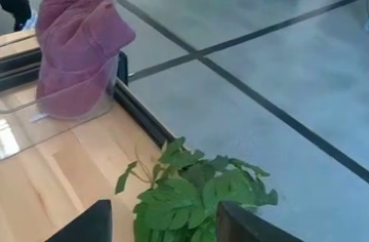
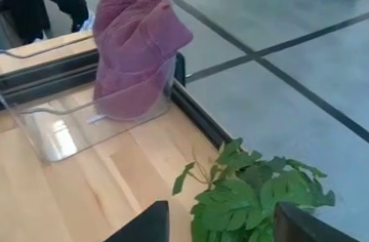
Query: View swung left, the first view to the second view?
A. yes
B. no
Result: A. yes
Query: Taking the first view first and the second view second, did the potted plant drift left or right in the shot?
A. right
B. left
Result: A. right
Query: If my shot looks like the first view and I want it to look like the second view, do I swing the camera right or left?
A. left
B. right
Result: A. left
